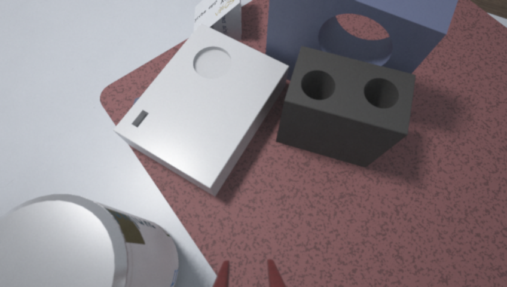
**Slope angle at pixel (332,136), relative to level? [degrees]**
90°

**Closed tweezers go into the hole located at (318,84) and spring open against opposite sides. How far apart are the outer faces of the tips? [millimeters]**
24mm

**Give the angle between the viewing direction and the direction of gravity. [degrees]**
21°

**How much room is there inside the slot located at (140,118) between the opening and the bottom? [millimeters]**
8mm

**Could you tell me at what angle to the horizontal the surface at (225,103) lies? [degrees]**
0°

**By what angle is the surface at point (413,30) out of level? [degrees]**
90°

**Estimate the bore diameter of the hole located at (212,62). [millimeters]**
34mm

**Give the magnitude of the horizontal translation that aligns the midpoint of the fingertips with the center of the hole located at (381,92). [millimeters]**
138mm

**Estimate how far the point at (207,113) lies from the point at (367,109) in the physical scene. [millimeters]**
121mm

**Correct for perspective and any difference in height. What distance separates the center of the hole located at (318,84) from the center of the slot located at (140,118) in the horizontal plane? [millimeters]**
135mm

